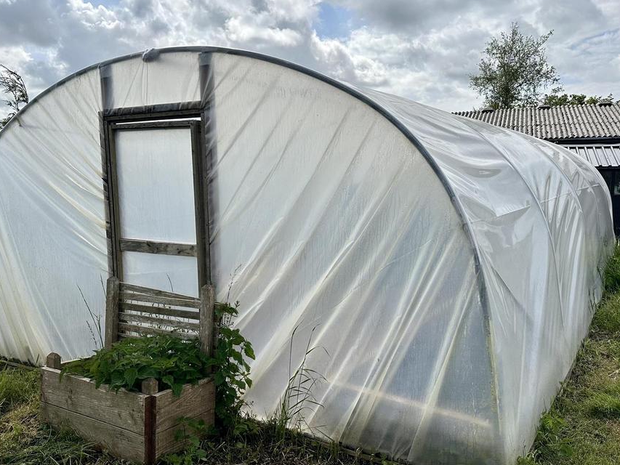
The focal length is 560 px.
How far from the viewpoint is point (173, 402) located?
304 cm

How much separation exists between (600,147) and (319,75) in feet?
48.4

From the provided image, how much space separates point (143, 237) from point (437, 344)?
230 centimetres

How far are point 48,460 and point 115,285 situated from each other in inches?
45.4

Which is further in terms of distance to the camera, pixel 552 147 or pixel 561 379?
pixel 552 147

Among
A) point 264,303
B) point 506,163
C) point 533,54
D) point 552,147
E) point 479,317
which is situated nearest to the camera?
point 479,317

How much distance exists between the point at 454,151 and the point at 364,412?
1.72 m

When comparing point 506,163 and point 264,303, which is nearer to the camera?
point 264,303

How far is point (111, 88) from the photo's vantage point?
4130mm

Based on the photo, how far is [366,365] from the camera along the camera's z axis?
3.21 meters

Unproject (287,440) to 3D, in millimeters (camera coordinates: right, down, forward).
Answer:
(-134, 1239, 3333)

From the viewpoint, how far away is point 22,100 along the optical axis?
7548mm

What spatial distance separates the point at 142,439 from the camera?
2947mm

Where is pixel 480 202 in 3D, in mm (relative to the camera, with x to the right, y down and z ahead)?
(1001, -177, 3295)

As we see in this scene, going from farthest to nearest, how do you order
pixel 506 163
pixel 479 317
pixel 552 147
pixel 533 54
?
pixel 533 54
pixel 552 147
pixel 506 163
pixel 479 317

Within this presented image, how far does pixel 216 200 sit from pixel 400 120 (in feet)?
4.48

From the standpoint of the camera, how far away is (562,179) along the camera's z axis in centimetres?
608

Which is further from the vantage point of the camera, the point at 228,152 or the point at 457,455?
the point at 228,152

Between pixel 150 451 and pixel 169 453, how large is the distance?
13 centimetres

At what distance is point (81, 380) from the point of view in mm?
3206

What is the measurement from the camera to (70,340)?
455 cm

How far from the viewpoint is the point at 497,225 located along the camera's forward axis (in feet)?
11.1

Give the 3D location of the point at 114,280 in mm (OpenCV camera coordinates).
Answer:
(-1326, 323, 3790)
